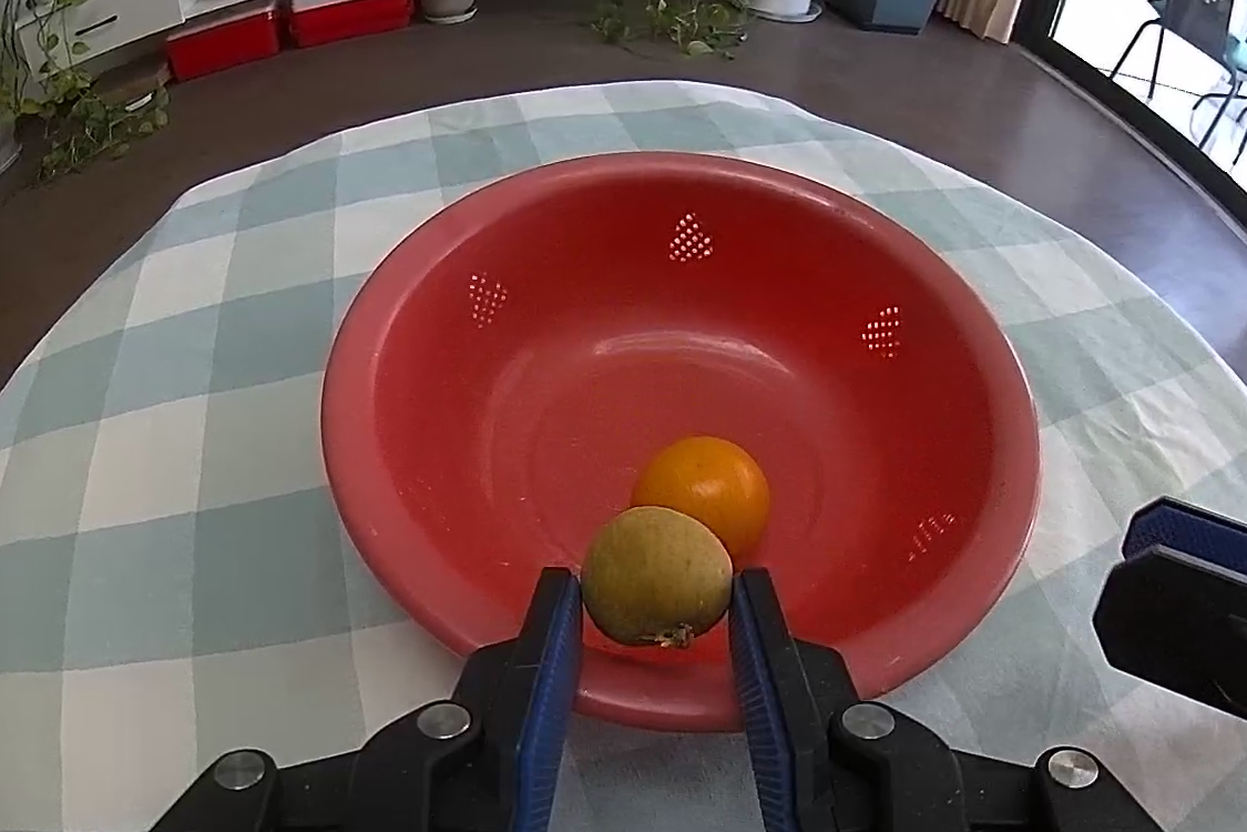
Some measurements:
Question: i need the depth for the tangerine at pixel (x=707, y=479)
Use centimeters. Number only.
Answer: 17.7

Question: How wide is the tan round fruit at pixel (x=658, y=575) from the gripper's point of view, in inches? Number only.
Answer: 1.0

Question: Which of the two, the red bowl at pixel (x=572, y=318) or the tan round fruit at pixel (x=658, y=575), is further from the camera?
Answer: red bowl

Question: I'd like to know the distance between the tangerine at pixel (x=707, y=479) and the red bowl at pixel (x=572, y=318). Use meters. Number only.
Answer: 0.097

